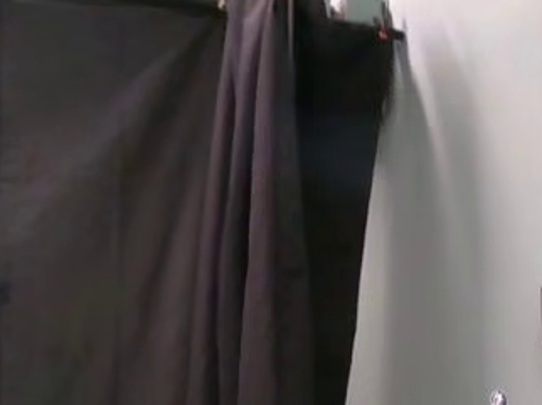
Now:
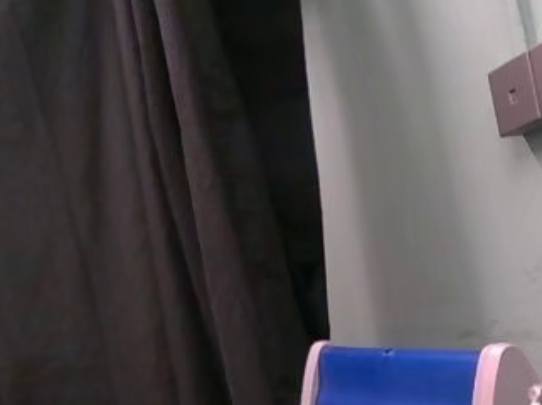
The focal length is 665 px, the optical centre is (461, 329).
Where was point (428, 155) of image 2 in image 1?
[466, 336]
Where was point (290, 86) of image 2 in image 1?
[348, 244]
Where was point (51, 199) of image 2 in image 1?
[104, 307]
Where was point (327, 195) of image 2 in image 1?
[357, 343]
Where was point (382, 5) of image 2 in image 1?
[449, 196]
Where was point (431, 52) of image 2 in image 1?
[488, 249]
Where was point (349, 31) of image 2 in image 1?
[412, 207]
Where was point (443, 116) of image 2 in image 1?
[488, 307]
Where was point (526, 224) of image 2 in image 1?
out of view
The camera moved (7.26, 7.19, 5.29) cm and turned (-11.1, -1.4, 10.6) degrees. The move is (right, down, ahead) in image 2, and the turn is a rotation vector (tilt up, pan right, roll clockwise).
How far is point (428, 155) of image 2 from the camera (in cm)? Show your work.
In image 1: (466, 336)
Lens distortion: small
Corrected for the turn = (466, 336) rotated by (11.1, 1.4, -10.6) degrees = (472, 204)
Parallax in y = 204 - 155 = 49 px
Pixels from centre = 204 - 329 = -125 px
Depth = (focal length * move down - pixels from centre * move ahead) / parallax = (665 * 7.19 - (-125) * 5.29) / 49 = (4781.35 - (-661.25)) / 49 = 5442.6 / 49 = 111.1 cm
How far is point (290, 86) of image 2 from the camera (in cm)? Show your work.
In image 1: (348, 244)
Lens distortion: small
Corrected for the turn = (348, 244) rotated by (11.1, 1.4, -10.6) degrees = (334, 132)
Parallax in y = 132 - 86 = 46 px
Pixels from centre = 132 - 329 = -197 px
Depth = (focal length * move down - pixels from centre * move ahead) / parallax = (665 * 7.19 - (-197) * 5.29) / 46 = (4781.35 - (-1042.13)) / 46 = 5823.48 / 46 = 126.6 cm
